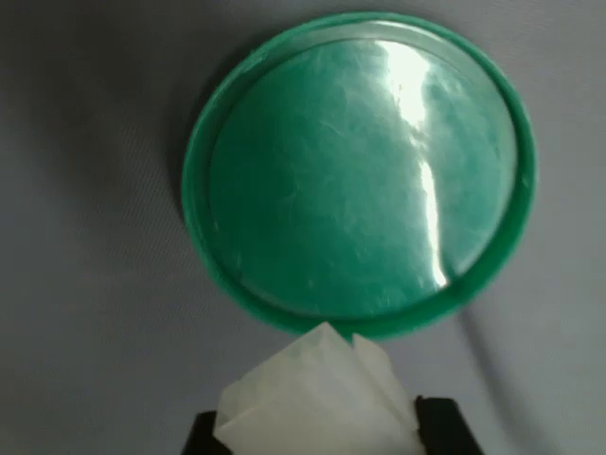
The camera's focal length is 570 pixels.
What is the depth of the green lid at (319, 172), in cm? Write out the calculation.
Real size ≈ 8.8 cm
Edge pixels: (184, 168), (535, 180)
Size in pixels = √((535 - 184)² + (180 - 168)²) = 351 px
Depth = focal length · real size / size in pixels = 570 · 8.8 / 351 = 14.3 cm
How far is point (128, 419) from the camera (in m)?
0.18
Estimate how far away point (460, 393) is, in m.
0.18
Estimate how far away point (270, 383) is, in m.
0.09
